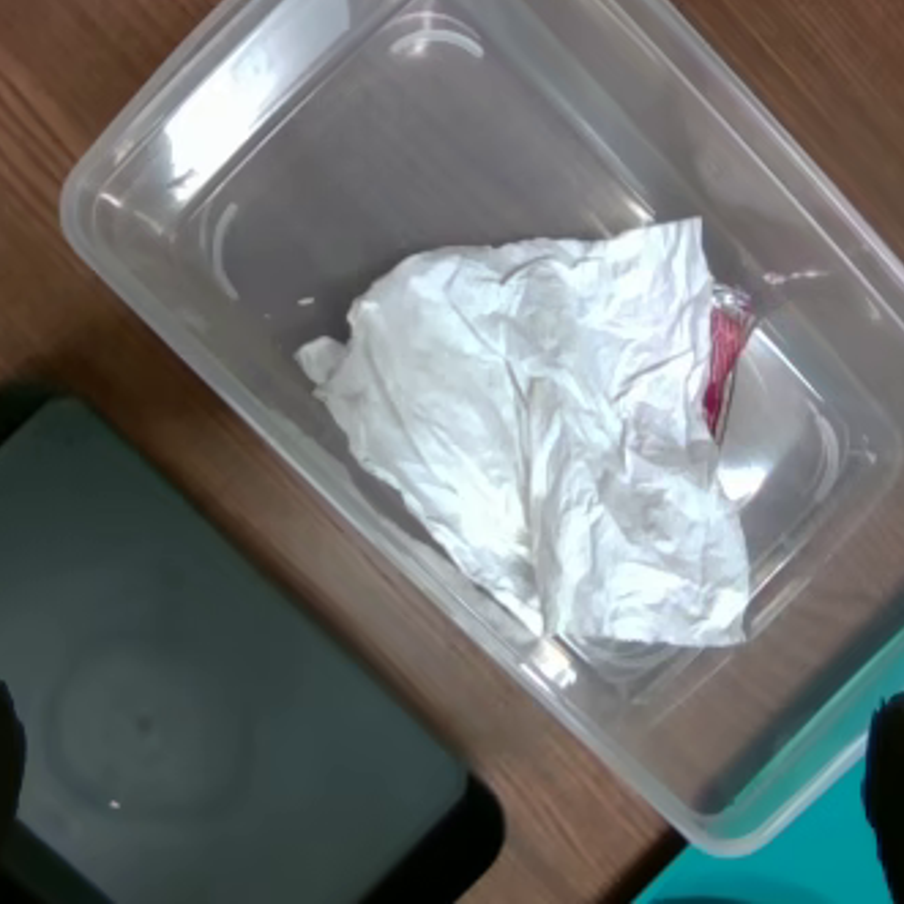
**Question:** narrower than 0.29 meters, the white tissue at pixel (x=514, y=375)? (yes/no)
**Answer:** yes

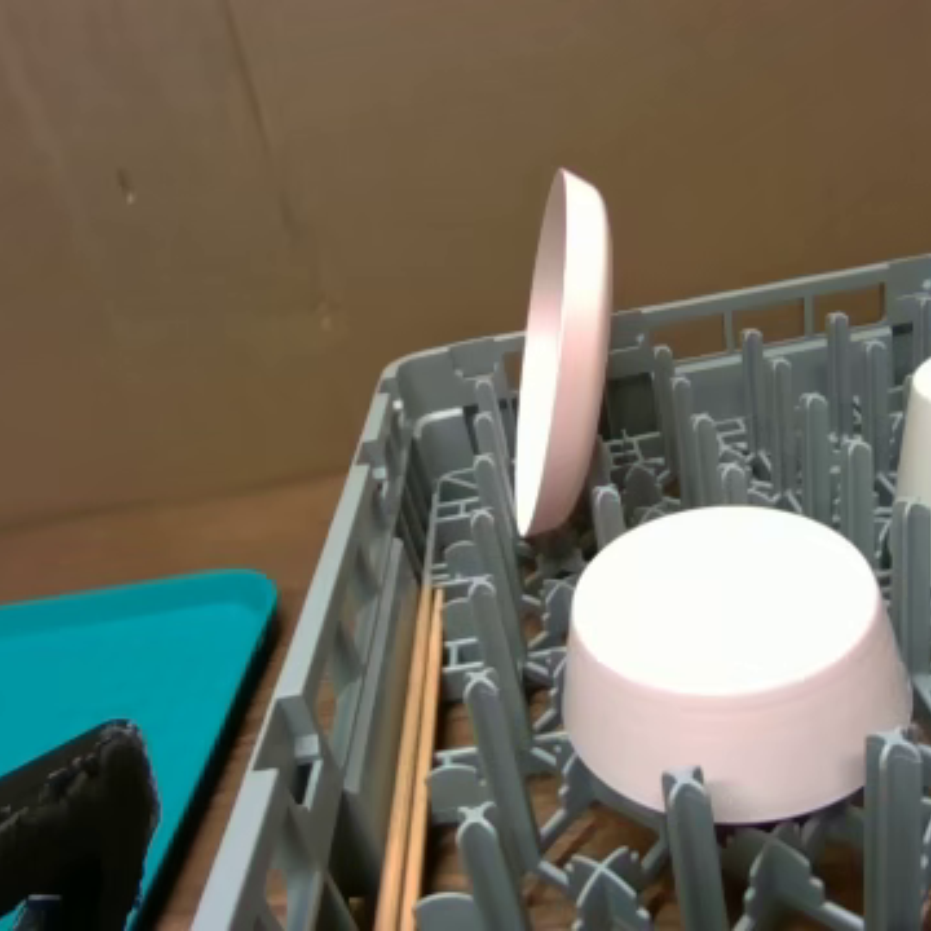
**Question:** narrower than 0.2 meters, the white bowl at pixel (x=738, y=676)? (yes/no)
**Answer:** yes

